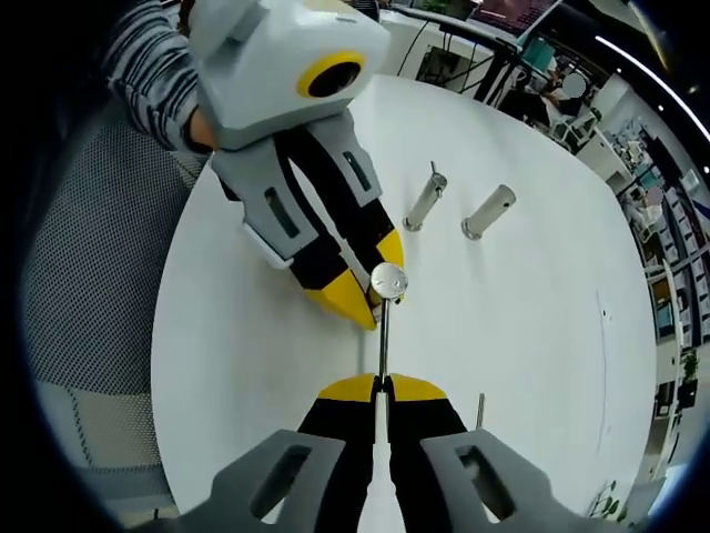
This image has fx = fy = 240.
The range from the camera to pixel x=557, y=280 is 234 mm.
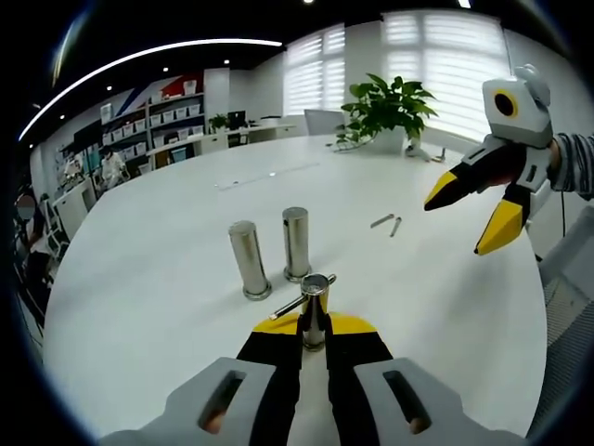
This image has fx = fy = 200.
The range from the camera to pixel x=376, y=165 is 543 mm.
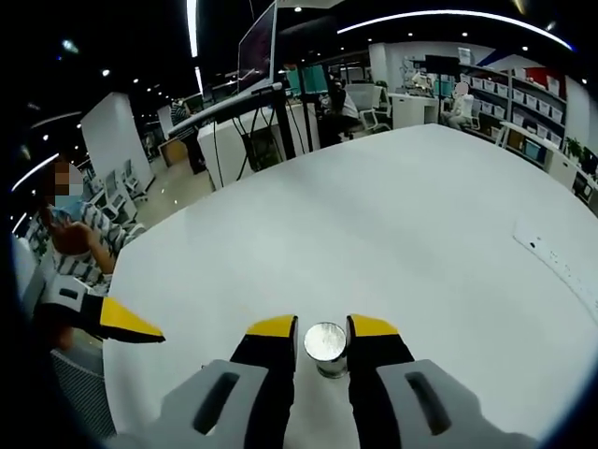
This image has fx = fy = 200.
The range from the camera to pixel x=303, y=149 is 1875 mm.
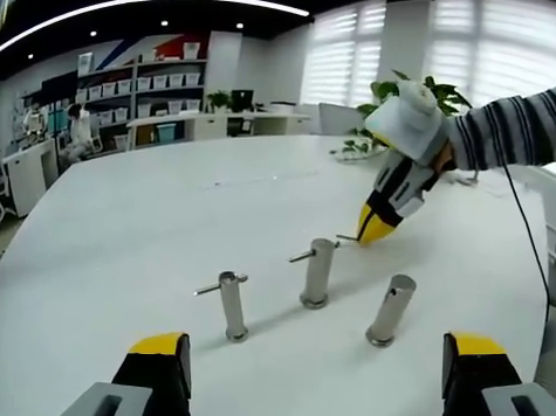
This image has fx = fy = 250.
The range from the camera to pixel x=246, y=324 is 196 mm.
